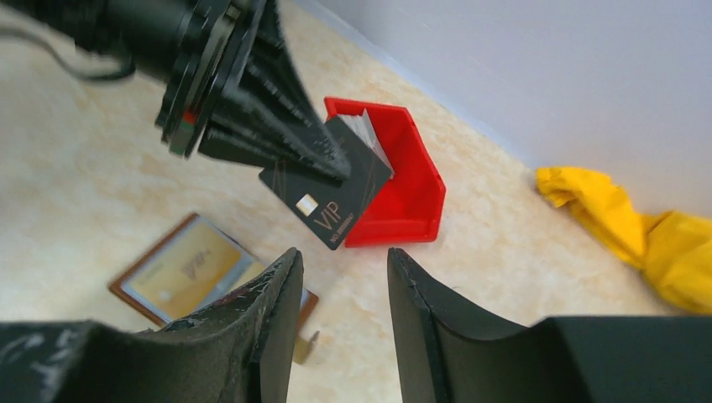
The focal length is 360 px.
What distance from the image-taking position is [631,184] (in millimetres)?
627

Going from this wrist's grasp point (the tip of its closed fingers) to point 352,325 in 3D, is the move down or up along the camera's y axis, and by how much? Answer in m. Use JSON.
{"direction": "down", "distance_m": 0.103}

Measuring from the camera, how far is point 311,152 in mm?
195

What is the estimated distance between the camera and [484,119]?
2.253 feet

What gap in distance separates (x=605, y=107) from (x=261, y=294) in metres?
0.668

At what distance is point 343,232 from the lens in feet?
0.636

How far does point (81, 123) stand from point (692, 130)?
2.685 feet

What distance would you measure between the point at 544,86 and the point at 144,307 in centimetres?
64.4

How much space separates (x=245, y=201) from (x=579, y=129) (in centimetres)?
56.2

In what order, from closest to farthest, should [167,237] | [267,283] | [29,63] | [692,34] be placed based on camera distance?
[267,283] → [167,237] → [29,63] → [692,34]

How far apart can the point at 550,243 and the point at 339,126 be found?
0.469m

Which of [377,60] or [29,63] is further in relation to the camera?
[377,60]

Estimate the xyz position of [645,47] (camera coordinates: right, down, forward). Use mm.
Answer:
(410, -222, 509)

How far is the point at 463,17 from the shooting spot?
1.980 ft

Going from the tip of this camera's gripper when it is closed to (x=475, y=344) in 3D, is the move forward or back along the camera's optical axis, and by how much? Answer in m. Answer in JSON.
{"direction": "back", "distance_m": 0.102}

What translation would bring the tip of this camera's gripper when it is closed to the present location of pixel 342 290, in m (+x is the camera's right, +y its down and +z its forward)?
(-0.010, 0.072, 0.239)

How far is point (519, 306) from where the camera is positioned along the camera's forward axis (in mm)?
464

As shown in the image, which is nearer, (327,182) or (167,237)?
(327,182)

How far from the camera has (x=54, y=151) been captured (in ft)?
1.187

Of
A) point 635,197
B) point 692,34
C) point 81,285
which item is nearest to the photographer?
point 81,285

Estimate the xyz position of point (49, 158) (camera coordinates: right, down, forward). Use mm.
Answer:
(-304, -45, 355)

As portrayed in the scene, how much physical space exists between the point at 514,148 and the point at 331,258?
17.95 inches

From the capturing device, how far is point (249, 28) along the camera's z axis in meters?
0.182

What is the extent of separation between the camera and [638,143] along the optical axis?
0.585 m

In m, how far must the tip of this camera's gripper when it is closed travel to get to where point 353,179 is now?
0.076

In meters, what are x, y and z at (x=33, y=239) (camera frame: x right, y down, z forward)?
(-0.279, 0.031, 0.310)

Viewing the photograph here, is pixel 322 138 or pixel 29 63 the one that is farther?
pixel 29 63
